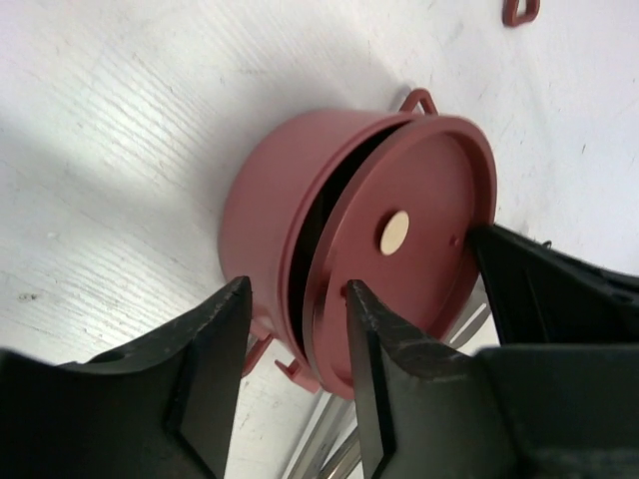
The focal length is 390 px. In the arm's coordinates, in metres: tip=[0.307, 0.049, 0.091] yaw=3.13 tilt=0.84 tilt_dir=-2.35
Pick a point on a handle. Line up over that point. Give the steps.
Handle: at (420, 97)
Spot straight below the gripper: (285, 280)
Error right in the image ≈ 0.141 m
Error up in the image ≈ 0.073 m
Image right, in the arm's axes = (cos(yaw), sin(yaw)) = (cos(3.13), sin(3.13)) = (-1.000, 0.012)
Image up, in the arm's axes = (-sin(yaw), cos(yaw)) = (-0.012, -1.000)
Move = error right × image right + error up × image up = 0.141 × (-1.000, 0.012) + 0.073 × (-0.012, -1.000) = (-0.142, -0.071) m
Target = tip + move = (0.307, 0.049) + (-0.142, -0.071) = (0.165, -0.022) m
Distance to move = √((-0.142)² + (-0.071)²) = 0.159 m
Lined up to begin with (within 0.02 m)? 0.159 ≥ 0.02, so no
